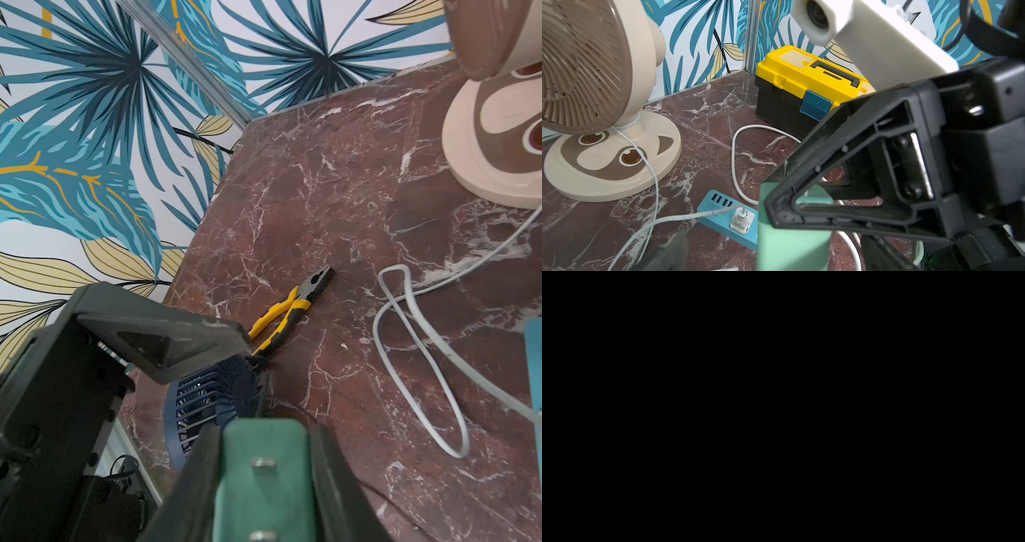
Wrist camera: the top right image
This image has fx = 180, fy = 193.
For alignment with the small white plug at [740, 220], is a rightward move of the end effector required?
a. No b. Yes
a
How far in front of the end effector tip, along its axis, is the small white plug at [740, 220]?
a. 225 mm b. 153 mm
b
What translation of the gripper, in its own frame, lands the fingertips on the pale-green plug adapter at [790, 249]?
right: 9 mm / down: 6 mm / back: 3 mm
